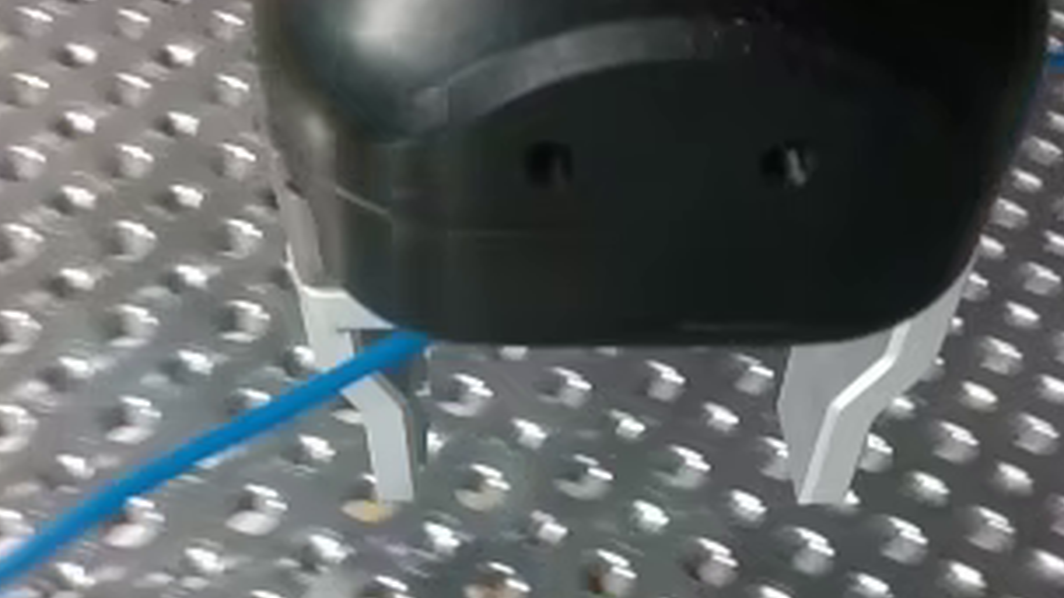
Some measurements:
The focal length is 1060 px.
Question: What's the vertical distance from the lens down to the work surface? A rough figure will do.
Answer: About 18cm.

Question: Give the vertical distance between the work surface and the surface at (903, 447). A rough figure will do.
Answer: About 0cm.

